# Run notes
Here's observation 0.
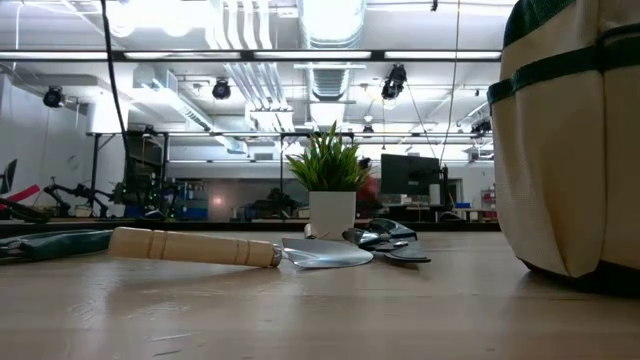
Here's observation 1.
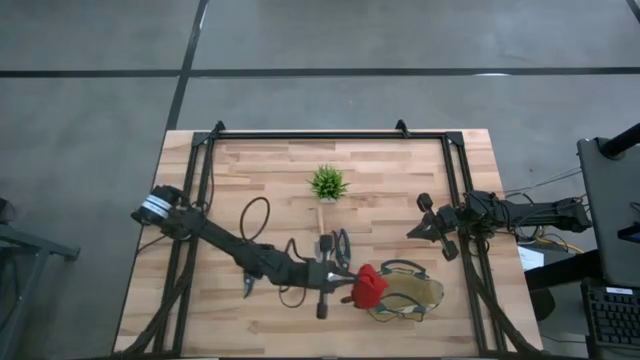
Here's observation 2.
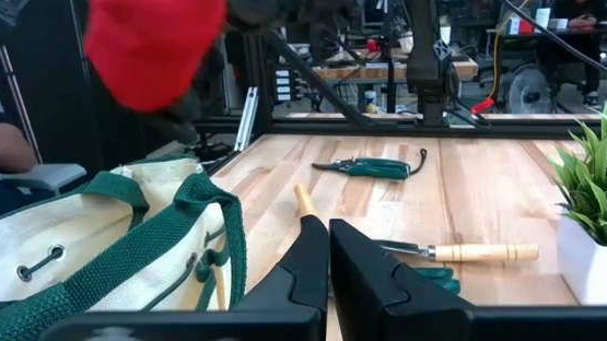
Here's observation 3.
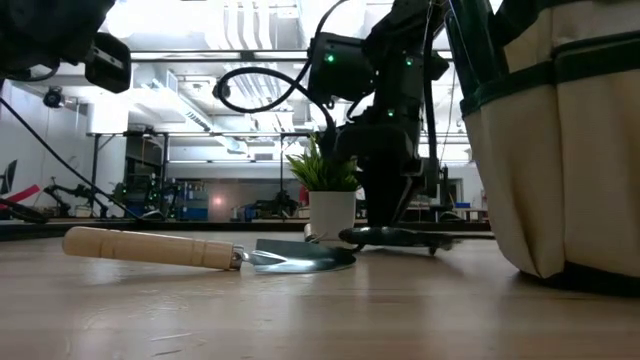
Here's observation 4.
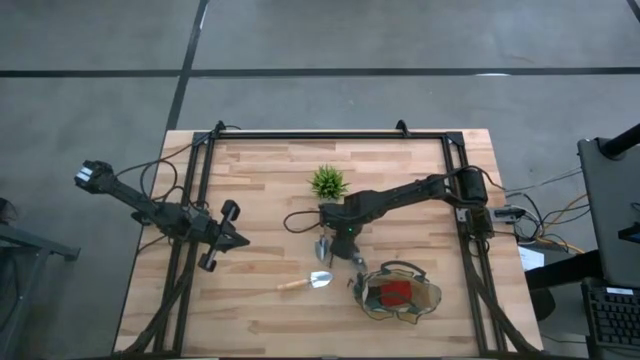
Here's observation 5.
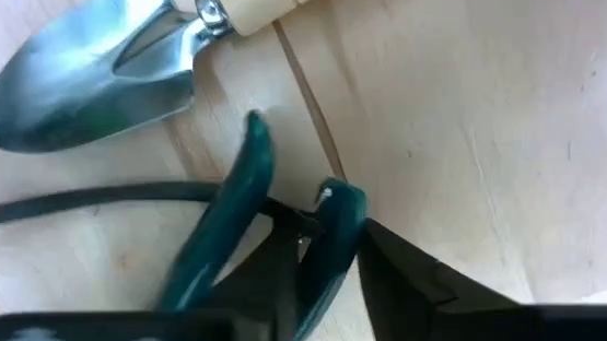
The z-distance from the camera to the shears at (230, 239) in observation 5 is 10 cm.
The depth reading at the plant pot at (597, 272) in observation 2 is 27 cm.
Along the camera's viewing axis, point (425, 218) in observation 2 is 44 cm out.
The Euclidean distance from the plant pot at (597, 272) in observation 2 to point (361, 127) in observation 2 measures 52 cm.
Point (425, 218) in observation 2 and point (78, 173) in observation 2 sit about 68 cm from each other.
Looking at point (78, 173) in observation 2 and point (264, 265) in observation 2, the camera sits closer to point (264, 265) in observation 2.
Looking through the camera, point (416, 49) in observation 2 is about 64 cm away.
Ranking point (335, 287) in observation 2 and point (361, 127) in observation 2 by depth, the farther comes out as point (361, 127) in observation 2.
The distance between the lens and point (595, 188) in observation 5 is 10 cm.
